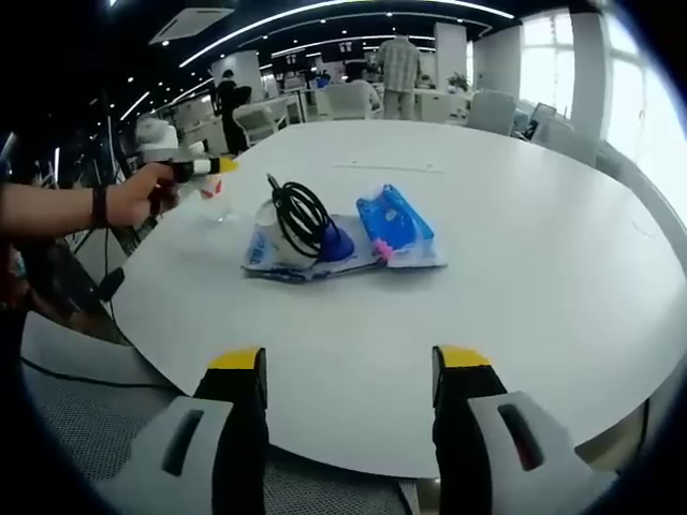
Measured from the camera, the blue-and-white packet seen at (257,258) is 31.7 cm away.
The vector from the blue plastic packet seen at (396,227) to the blue-and-white packet seen at (257,258) has a length of 20.3 cm.
The surface at (346,258) sits 31.0 cm from the camera.
In this image, the depth of the blue plastic packet seen at (396,227) is roughly 29.1 cm.
